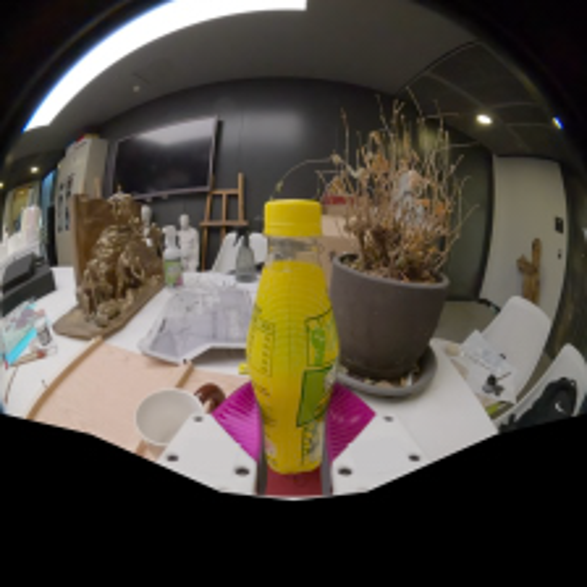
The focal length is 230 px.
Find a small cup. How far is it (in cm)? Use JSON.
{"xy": [161, 417], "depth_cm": 21.2}
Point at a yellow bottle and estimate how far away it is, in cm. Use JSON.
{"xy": [292, 344], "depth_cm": 10.2}
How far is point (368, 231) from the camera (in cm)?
37.5
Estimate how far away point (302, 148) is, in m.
2.058
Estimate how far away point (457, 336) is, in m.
1.958
